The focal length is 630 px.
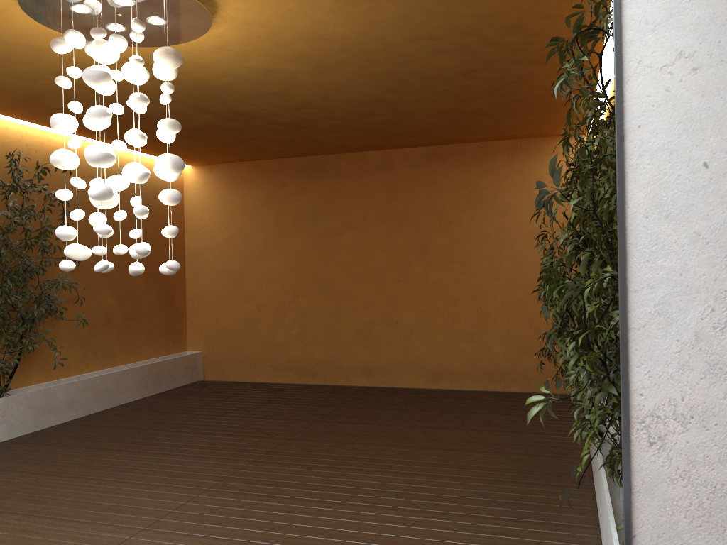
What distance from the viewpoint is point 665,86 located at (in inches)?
70.4

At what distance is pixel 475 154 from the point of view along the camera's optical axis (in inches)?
300

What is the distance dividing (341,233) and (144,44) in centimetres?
443

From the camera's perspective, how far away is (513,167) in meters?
7.48

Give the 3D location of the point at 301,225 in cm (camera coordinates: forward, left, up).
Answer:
(832, 82, 62)

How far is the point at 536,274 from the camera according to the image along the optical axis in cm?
741

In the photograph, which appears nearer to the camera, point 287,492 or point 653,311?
point 653,311

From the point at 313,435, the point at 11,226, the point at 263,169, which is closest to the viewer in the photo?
the point at 313,435

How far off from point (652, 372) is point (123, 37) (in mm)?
3255

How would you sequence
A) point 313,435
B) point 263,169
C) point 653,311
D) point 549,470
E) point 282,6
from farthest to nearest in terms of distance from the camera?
point 263,169 > point 313,435 > point 549,470 > point 282,6 > point 653,311

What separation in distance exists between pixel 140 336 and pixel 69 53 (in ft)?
14.2

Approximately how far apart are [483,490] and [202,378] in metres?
5.54

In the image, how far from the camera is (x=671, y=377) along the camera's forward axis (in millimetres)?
1790

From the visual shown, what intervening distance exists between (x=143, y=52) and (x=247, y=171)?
13.9 feet

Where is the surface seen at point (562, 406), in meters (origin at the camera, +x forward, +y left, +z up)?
(6.60, -2.09, -1.40)

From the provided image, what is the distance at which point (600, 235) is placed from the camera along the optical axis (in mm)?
2260

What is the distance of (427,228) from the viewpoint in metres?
7.80

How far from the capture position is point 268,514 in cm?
380

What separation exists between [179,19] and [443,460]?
139 inches

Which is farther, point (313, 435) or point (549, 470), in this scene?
point (313, 435)

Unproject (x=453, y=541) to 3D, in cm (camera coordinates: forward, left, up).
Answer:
(337, -48, -144)

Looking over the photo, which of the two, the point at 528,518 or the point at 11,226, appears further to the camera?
the point at 11,226

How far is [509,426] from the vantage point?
19.0ft
